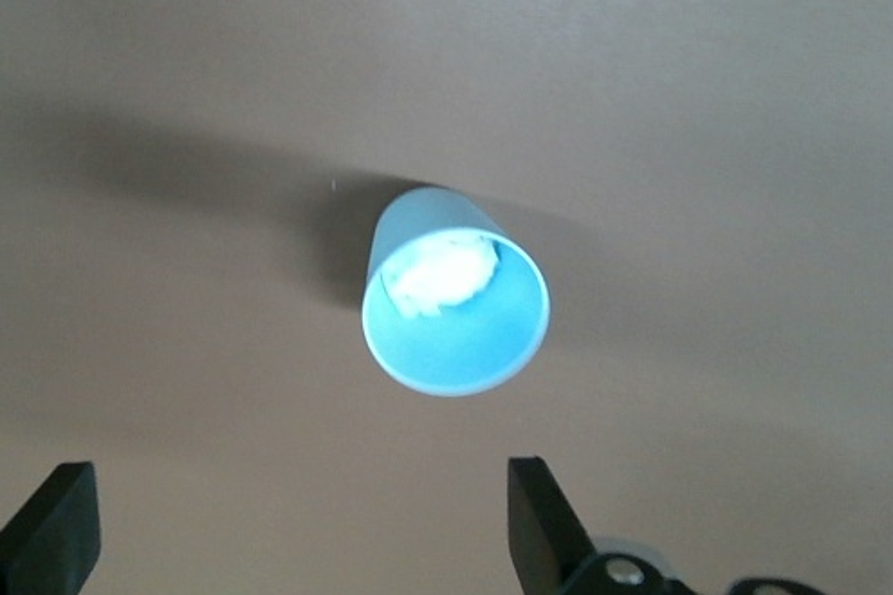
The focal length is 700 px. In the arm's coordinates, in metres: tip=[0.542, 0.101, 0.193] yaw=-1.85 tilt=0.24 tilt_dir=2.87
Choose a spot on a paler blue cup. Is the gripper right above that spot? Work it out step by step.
Paler blue cup: pixel (464, 350)
Spot straight below the gripper: (323, 196)
Error right in the image ≈ 0.064 m
Error up in the image ≈ -0.055 m
Image right, in the arm's axes = (cos(yaw), sin(yaw)) = (cos(-1.85), sin(-1.85)) = (-0.276, -0.961)
Image up, in the arm's axes = (-sin(yaw), cos(yaw)) = (0.961, -0.276)
Move = error right * image right + error up * image up = 0.064 * (-0.276, -0.961) + (-0.055) * (0.961, -0.276) = (-0.071, -0.046) m
Goal = tip + move = (0.542, 0.101) + (-0.071, -0.046) = (0.471, 0.055) m
Length of the move = sqrt((-0.071)^2 + (-0.046)^2) = 0.085 m
Lined up (within 0.02 m)? 0.085 >= 0.02, so no
